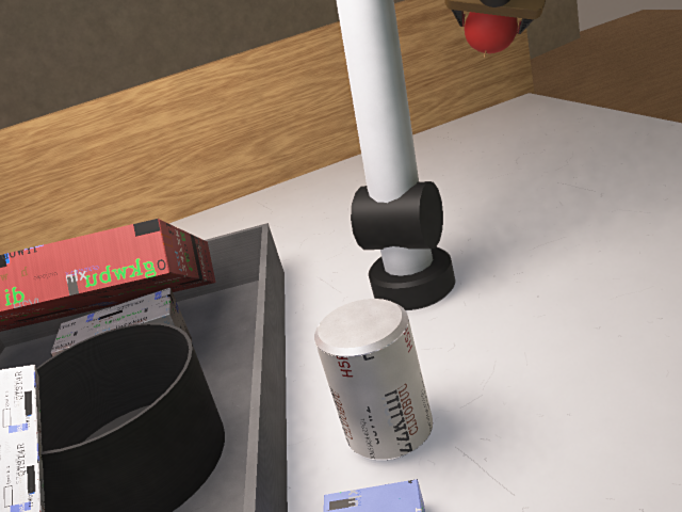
The range from the camera to the can located at (375,378) is 47.3 centimetres.
The range offset of the box located at (43,282) beyond the pot located at (142,447) is 11.4 centimetres.
From where the picture was taken, point (372,84) is about 63.0 centimetres away.
The nearer to the camera, of point (205,488) and point (628,498), is point (628,498).
The segment joining point (372,84) and the can located at (375,378) has a length of 30.0 centimetres.
